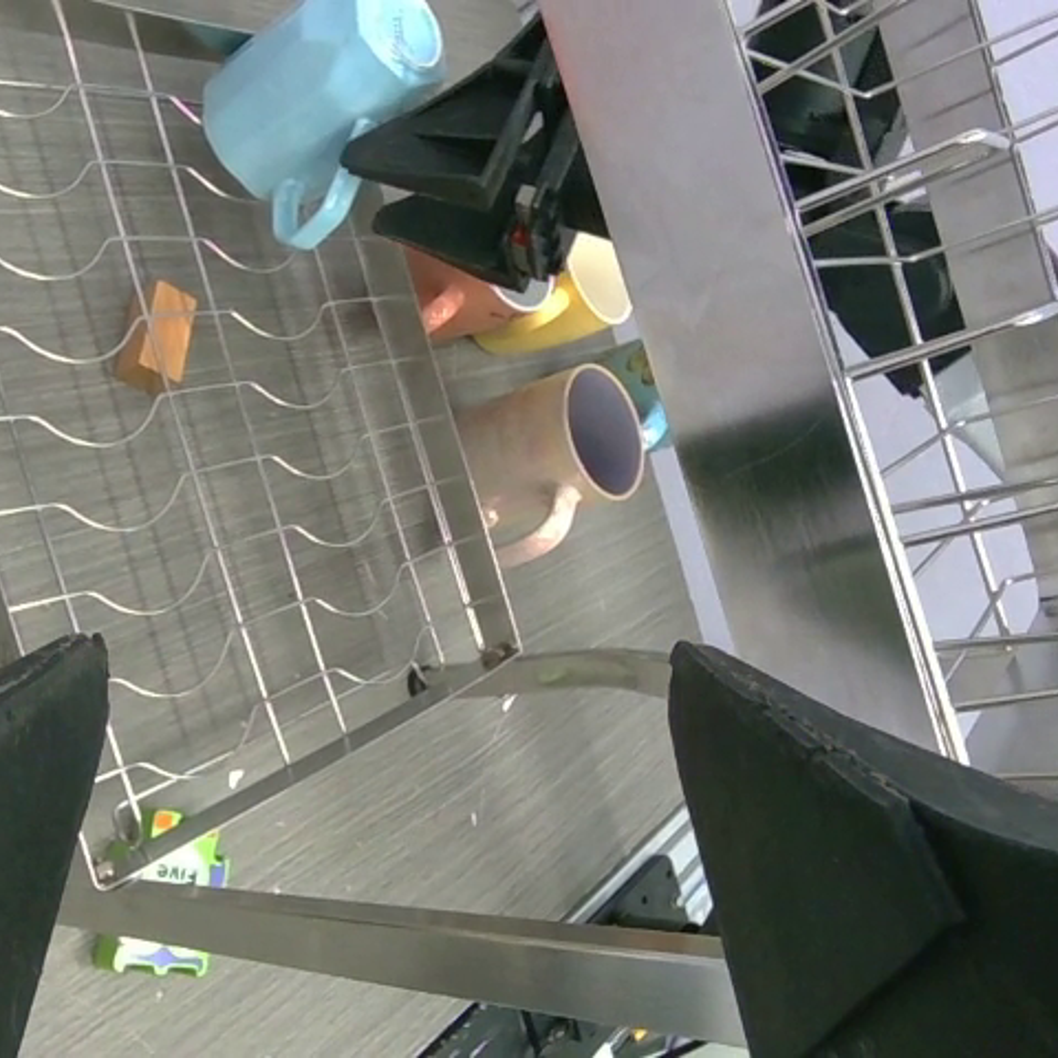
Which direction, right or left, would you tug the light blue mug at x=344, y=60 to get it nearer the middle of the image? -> Right.
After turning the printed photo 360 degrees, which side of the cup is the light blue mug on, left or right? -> Left.
